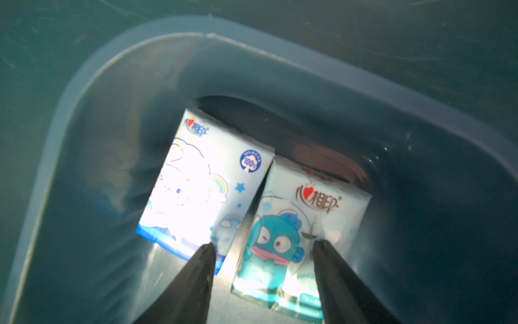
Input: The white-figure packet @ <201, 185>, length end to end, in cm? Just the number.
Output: 6.6
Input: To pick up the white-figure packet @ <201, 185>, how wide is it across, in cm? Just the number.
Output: 4.5
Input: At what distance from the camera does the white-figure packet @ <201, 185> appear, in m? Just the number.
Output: 0.087
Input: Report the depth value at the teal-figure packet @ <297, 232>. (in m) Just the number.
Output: 0.085
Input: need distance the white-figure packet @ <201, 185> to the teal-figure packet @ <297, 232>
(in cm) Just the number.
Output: 5.0
